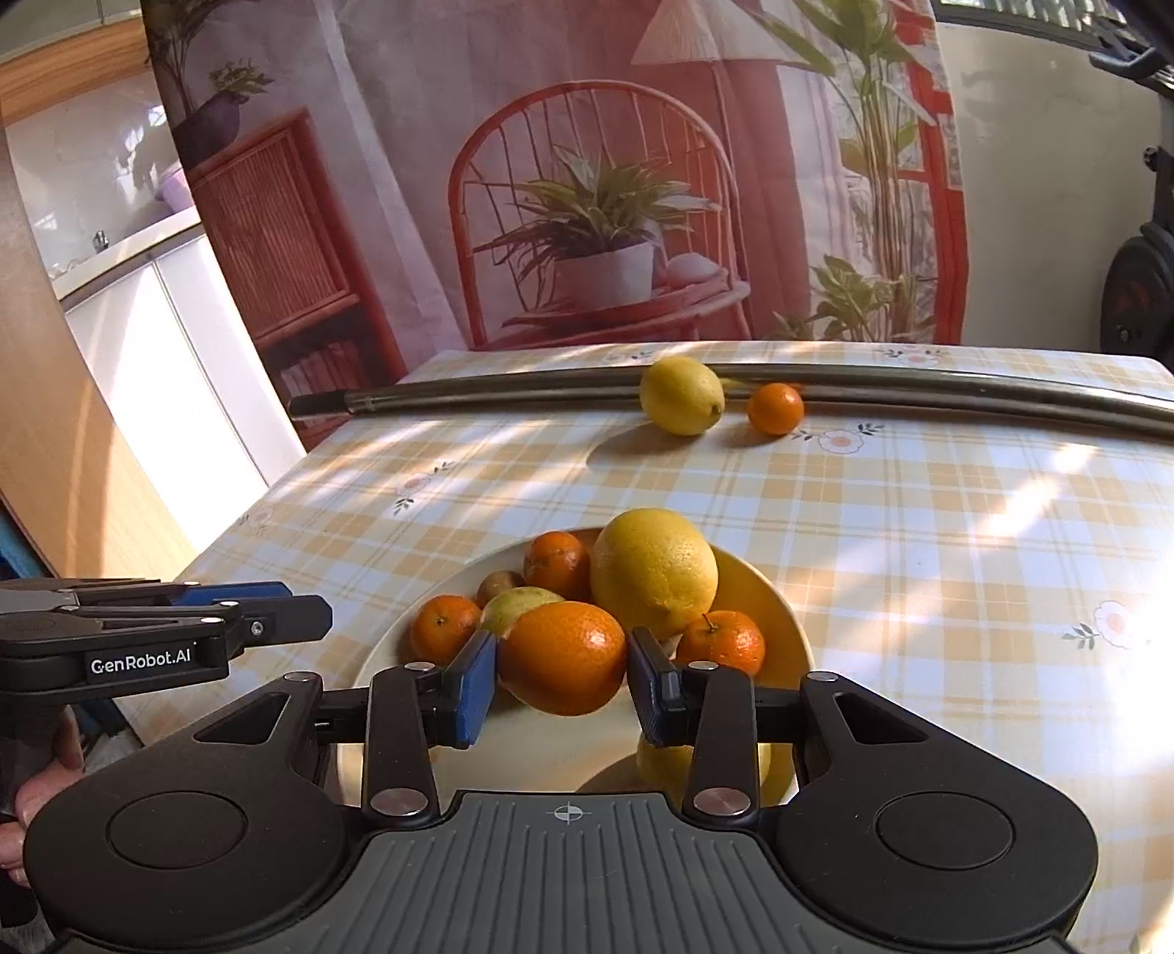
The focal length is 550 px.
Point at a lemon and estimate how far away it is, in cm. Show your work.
Position in the image: (682, 395)
Endpoints: (652, 365), (712, 425)
Size in pixels = sqrt((712 - 652)^2 + (425 - 365)^2) = 85 px
True size: about 5.9 cm
Depth = focal length * true size / size in pixels = 550 * 5.9 / 85 = 38.2 cm
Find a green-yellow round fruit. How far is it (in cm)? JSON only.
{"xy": [662, 770], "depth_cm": 15.7}
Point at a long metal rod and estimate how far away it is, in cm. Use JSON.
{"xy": [874, 385], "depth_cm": 34.2}
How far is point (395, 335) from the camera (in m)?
0.732
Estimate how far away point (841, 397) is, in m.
0.356
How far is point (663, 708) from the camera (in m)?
0.100
